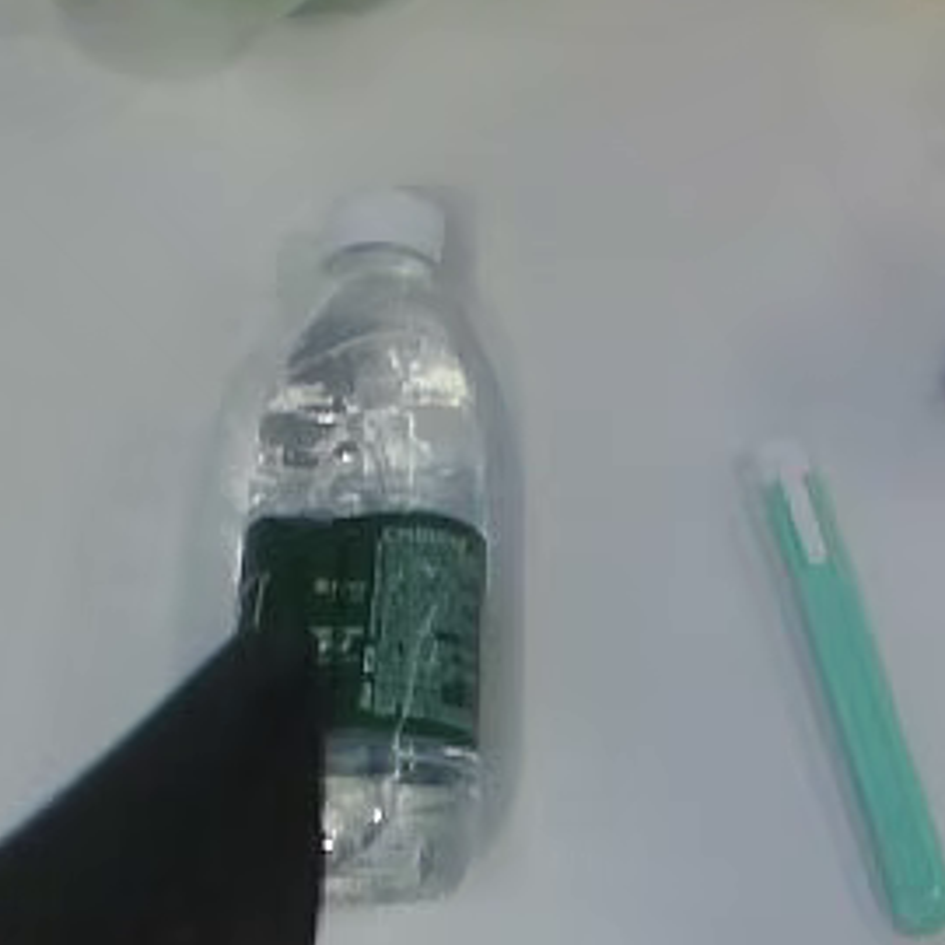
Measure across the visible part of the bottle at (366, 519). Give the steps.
True size ~ 18.0 cm
Endpoints: (357, 901), (374, 194)
Apparent size = sqrt((374 - 357)**2 + (901 - 194)**2) = 707 px
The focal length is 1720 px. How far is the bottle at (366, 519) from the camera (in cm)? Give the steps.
Depth = focal length * true size / apparent size = 1720 * 18.0 / 707 = 43.8 cm
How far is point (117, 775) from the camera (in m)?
0.096
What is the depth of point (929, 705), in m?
0.446
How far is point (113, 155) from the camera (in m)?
0.518
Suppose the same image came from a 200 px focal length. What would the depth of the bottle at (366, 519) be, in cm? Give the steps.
Depth = focal length * true size / apparent size = 200 * 18.0 / 707 = 5.1 cm
